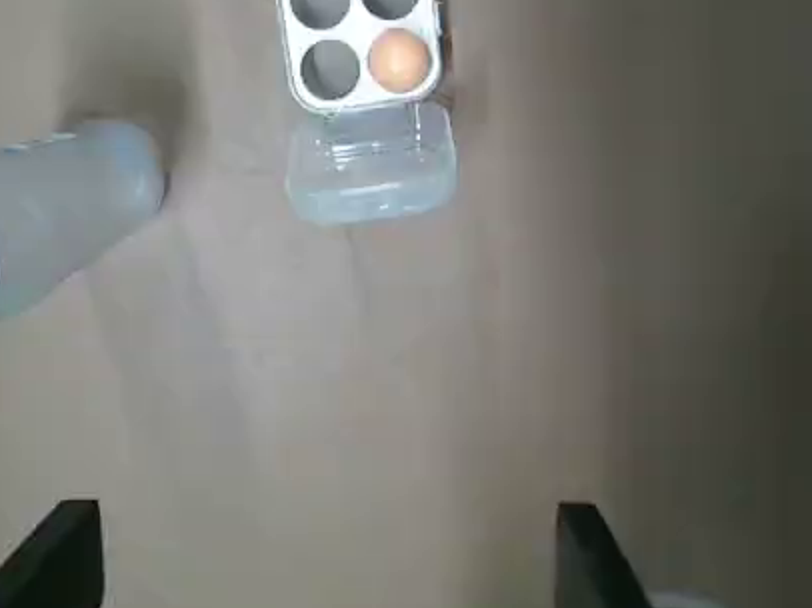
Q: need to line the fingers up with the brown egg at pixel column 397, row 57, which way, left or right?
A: right
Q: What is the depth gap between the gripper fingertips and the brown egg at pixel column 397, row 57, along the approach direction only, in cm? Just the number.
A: 36
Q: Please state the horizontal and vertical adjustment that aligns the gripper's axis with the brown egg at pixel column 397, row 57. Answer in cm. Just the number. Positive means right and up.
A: 2, 14
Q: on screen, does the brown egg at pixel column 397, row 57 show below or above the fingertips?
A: above
